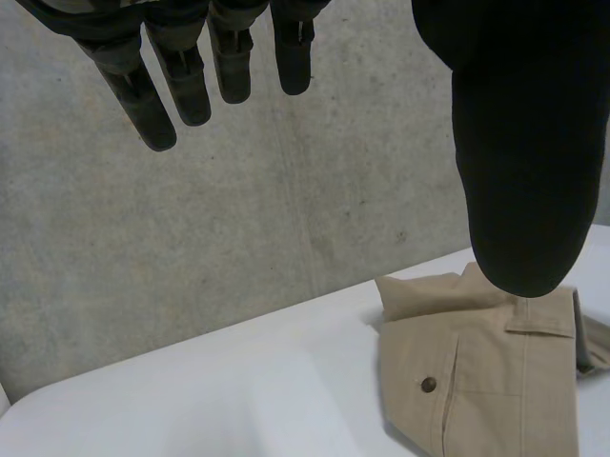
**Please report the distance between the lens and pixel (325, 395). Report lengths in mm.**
approx. 491mm

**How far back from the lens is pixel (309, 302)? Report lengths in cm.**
approx. 75.9cm

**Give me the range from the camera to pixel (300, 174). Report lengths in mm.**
approx. 723mm

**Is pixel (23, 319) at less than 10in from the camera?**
no

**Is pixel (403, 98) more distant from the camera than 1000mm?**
no

